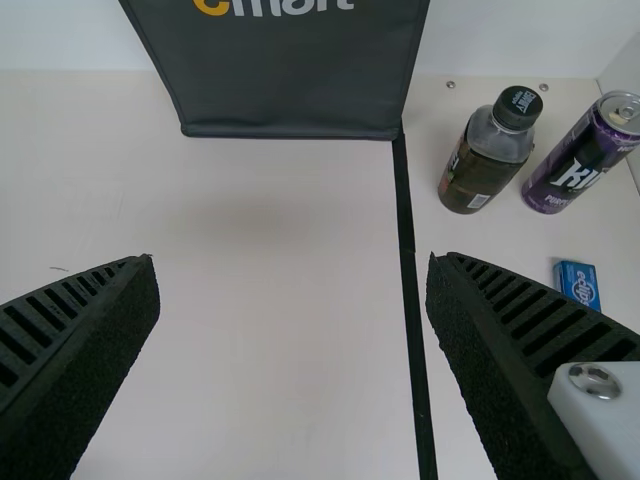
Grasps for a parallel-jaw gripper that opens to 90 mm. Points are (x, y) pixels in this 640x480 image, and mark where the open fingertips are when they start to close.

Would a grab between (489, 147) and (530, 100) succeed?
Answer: Yes

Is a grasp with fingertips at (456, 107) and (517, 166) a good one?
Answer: No

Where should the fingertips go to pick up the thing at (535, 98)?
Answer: [[465, 111], [551, 144]]

